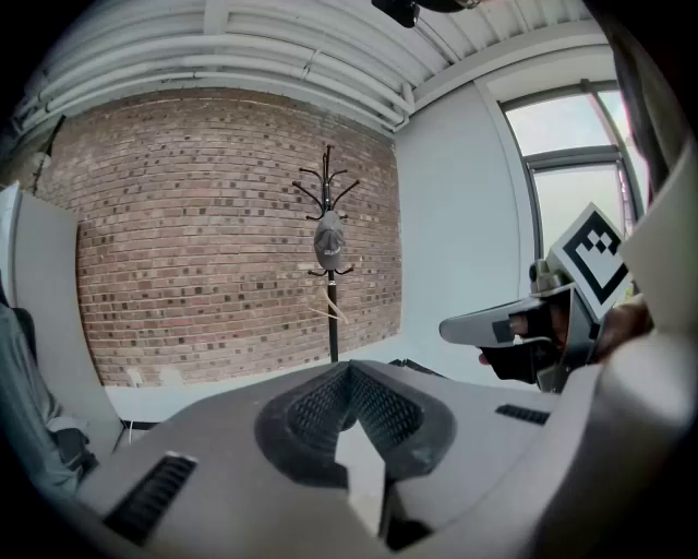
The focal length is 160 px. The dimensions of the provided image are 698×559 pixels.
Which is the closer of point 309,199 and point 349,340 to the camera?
point 309,199

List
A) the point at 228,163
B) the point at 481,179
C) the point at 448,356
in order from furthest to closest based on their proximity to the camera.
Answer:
the point at 448,356 → the point at 481,179 → the point at 228,163

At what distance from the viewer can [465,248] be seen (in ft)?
3.813

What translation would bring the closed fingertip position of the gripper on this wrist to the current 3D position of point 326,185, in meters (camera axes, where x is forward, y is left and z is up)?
(0.761, 0.134, 0.598)

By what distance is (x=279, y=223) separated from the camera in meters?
1.024

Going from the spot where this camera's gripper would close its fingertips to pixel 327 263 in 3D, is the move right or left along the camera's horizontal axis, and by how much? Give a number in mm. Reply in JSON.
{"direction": "left", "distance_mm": 116}

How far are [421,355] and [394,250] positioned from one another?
3.719ft

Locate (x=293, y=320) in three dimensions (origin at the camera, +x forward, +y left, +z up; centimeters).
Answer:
(111.7, 38.6, -29.0)

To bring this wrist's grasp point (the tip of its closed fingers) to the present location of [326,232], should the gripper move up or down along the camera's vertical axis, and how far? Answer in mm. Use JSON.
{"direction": "up", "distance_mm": 266}

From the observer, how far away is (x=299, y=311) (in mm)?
1137

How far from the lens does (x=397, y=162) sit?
5.222 ft

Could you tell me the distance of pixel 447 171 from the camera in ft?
3.865

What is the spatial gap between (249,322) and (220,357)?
12.19 inches

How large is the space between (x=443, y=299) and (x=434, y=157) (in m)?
1.340

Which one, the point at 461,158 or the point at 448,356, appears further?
the point at 448,356

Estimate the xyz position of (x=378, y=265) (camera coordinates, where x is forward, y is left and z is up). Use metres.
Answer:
(1.521, -0.284, 0.128)

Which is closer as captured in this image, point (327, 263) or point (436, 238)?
point (327, 263)

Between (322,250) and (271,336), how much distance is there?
711mm

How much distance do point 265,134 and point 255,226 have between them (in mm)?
711

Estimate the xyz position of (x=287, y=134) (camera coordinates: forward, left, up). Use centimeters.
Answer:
(97.2, 46.4, 109.9)

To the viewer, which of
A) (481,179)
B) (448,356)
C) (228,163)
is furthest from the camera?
(448,356)

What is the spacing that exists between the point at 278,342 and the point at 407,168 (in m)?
2.016

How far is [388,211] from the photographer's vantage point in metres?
1.561

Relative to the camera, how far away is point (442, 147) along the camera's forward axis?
45.87 inches

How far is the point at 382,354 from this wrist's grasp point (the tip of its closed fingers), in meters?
1.687

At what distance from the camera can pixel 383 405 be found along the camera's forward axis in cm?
7.3

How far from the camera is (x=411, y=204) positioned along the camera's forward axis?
1535 millimetres
